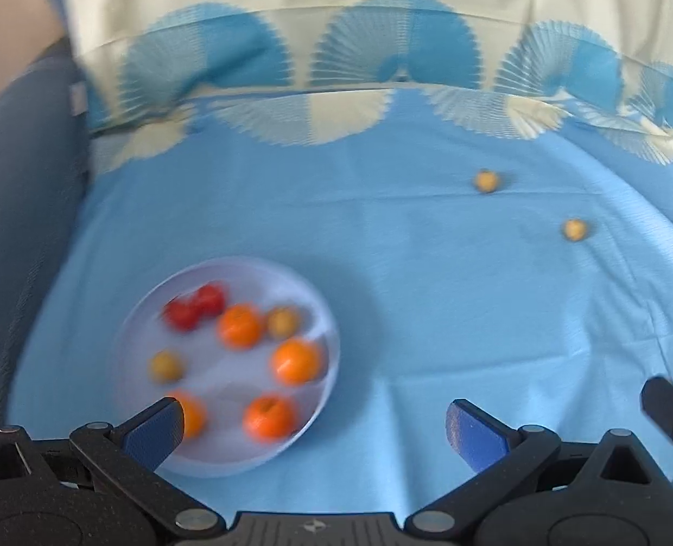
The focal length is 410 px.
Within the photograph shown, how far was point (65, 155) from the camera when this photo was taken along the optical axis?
17.56 inches

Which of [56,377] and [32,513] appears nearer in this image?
[32,513]

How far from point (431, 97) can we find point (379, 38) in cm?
11.6

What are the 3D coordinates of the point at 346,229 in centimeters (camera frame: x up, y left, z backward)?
(4.7, -1.1, -42.7)

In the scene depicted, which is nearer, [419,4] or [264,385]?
[264,385]

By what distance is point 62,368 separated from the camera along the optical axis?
0.32m

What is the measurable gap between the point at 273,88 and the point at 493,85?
0.35 metres

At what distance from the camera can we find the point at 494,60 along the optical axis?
1.802ft

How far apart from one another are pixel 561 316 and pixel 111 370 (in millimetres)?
422

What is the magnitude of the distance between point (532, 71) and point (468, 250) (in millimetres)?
399

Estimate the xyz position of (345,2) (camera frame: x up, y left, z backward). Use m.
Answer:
(0.383, -0.018, -0.477)

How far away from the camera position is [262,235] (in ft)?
1.39

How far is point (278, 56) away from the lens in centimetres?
52.0

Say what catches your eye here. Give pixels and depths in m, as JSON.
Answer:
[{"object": "blue sheet", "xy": [438, 322], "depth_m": 0.358}, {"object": "pale plate", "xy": [318, 322], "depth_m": 0.342}]

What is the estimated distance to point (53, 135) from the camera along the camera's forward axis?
0.42 meters

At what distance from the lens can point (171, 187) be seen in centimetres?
47.1

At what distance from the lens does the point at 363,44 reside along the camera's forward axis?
1.720ft

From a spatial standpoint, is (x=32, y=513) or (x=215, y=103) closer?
(x=32, y=513)
